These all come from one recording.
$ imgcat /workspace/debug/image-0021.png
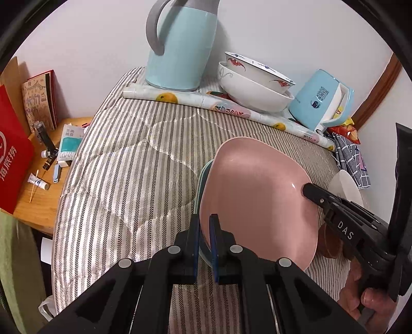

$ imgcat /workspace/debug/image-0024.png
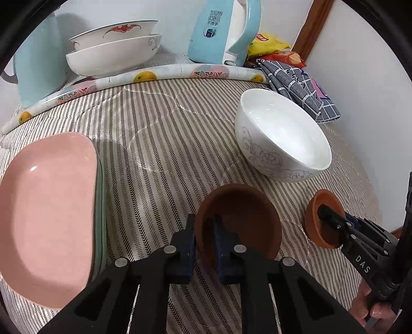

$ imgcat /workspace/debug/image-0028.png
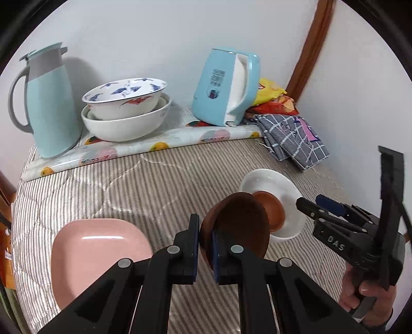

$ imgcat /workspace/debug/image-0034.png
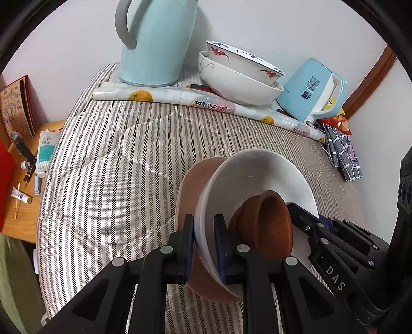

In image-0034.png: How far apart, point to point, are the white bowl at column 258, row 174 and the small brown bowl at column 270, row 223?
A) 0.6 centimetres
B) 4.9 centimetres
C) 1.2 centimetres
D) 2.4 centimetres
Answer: B
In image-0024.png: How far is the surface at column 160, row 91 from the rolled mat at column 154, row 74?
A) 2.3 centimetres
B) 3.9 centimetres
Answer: B
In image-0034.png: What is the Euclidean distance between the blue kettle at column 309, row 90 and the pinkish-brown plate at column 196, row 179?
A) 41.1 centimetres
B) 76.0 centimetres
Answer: A
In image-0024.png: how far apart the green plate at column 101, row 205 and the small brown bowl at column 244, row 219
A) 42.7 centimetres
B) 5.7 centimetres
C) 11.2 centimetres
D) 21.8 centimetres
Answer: C
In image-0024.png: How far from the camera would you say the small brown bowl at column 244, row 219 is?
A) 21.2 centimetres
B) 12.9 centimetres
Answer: B
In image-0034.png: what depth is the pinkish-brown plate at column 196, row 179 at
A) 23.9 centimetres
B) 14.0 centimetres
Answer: B
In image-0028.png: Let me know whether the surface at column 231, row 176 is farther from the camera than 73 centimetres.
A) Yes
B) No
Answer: B
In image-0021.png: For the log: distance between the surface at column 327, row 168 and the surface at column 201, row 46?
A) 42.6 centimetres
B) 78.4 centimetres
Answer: A
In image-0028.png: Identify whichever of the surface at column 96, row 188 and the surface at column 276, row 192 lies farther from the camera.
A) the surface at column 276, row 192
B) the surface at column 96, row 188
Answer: A
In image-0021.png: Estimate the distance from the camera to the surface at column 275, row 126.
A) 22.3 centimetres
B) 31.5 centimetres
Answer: B
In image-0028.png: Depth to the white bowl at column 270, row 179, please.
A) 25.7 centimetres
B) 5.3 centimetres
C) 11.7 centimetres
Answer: A
